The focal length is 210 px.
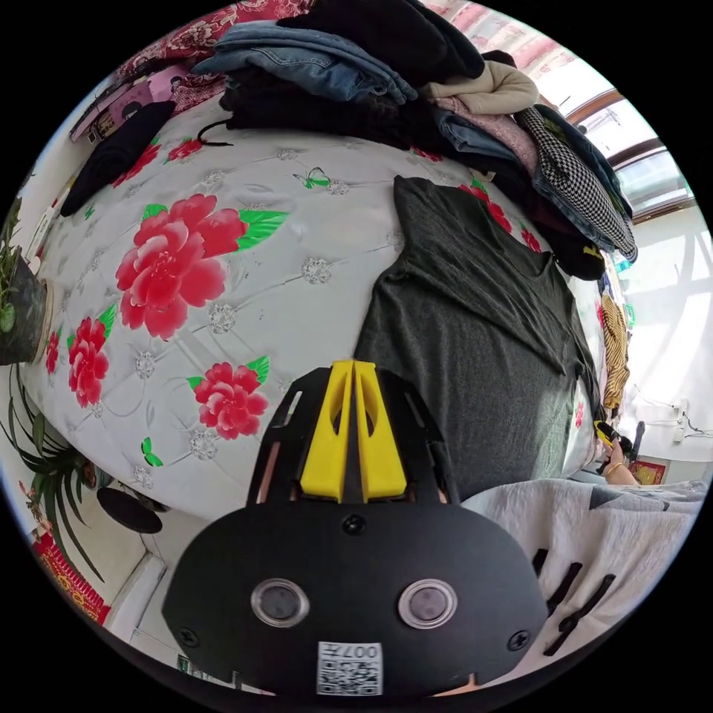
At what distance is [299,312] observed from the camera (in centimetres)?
23.2

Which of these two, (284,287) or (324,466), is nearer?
(324,466)

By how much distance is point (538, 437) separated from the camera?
32.0cm

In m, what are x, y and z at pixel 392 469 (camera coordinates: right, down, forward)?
(0.011, 0.037, 0.065)

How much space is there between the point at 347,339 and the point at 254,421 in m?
0.14

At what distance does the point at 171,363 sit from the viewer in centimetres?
19.1

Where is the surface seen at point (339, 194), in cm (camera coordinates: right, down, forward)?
(-3.0, -24.7, 25.4)

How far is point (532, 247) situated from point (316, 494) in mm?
645

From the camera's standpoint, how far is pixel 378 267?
10.25 inches

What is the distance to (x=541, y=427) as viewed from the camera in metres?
0.32

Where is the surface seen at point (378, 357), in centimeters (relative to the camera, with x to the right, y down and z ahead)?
(2.3, -0.5, 24.7)

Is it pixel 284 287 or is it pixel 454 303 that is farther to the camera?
pixel 454 303

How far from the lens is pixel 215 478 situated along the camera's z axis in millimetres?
188

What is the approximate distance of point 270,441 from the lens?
2.86 inches

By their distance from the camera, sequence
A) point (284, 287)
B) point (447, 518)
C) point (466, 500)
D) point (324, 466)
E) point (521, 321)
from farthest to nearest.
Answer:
point (521, 321)
point (466, 500)
point (284, 287)
point (324, 466)
point (447, 518)

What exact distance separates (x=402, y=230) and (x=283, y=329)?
0.720ft

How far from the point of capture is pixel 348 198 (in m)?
0.26

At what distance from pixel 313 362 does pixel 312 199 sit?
233mm

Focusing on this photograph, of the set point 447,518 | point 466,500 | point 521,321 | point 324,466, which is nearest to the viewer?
point 447,518

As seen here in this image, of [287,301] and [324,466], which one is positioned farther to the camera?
[287,301]

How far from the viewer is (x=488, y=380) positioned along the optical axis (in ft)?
0.95

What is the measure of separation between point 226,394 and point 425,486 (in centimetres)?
22.5

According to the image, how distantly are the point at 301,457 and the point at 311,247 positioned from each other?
250 millimetres
